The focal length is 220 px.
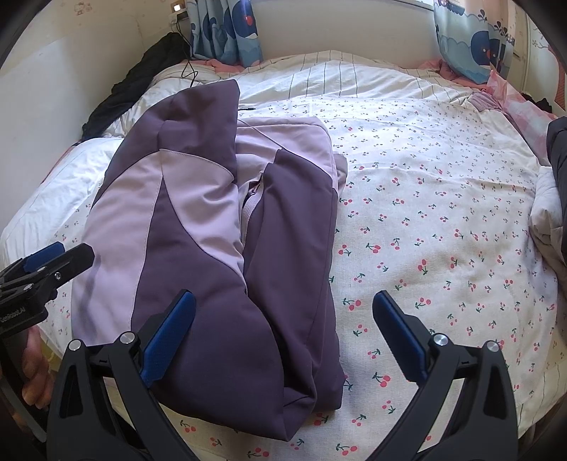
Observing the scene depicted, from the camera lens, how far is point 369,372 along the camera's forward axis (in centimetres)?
15.9

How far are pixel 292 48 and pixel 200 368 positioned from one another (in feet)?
3.54

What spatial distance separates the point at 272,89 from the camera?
578 millimetres

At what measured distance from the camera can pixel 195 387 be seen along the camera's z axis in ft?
0.26

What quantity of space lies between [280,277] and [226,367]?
0.214 ft

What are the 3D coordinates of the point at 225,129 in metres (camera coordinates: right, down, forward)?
(-0.048, -0.087, 0.170)

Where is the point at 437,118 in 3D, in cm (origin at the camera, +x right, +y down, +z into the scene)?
(39.9, -28.8, 40.0)

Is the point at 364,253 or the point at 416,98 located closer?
the point at 364,253

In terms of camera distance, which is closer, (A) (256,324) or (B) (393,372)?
(A) (256,324)

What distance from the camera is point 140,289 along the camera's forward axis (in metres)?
0.11

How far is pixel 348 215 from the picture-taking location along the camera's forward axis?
0.28 meters

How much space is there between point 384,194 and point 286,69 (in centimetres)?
68.2

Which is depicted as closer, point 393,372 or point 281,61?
point 393,372

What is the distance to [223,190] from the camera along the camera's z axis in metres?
0.16

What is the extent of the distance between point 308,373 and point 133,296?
0.12 metres

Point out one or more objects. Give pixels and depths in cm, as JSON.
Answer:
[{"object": "cherry-print quilt", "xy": [426, 227], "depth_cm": 22.9}, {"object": "folded purple jacket", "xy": [220, 227], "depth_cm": 14.8}]

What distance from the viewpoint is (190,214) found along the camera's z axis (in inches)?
5.64

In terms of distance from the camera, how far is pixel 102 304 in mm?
104
